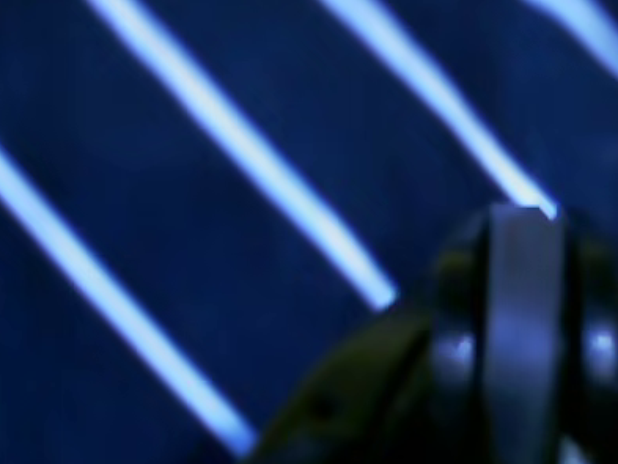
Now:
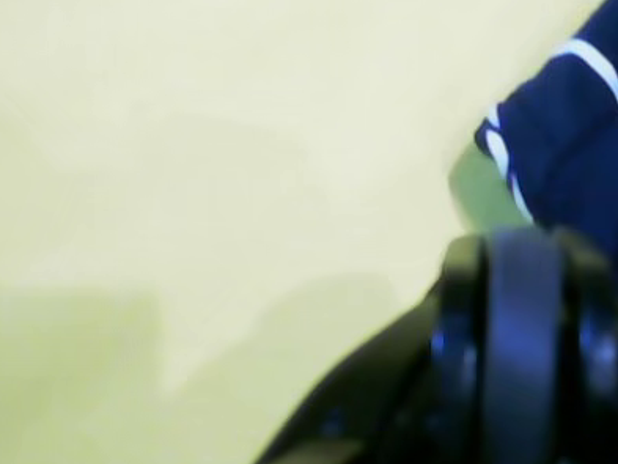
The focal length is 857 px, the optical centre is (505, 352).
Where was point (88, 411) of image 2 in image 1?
out of view
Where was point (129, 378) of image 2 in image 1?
out of view
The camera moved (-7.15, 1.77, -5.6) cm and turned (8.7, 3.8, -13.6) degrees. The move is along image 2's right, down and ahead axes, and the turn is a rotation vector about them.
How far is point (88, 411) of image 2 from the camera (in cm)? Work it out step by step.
Match in image 1: out of view, so can't triangulate
Depth by eye ~ 16.0 cm
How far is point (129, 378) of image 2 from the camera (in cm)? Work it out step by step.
Match in image 1: out of view, so can't triangulate
Depth by eye ~ 16.2 cm
